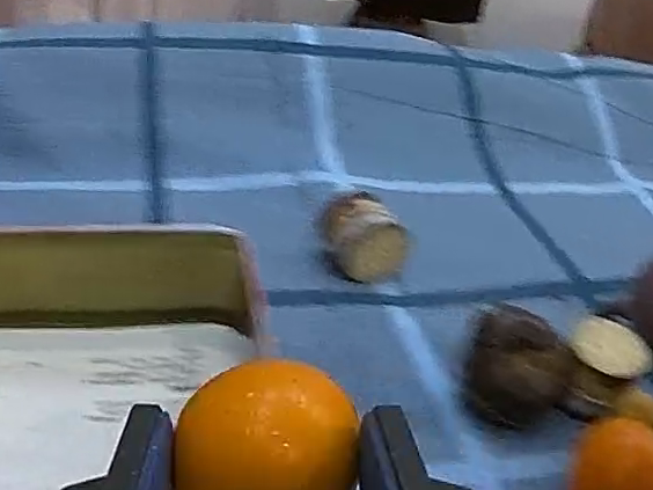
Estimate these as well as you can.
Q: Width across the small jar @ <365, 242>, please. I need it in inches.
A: 1.8in
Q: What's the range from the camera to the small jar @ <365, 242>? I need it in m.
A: 0.316m
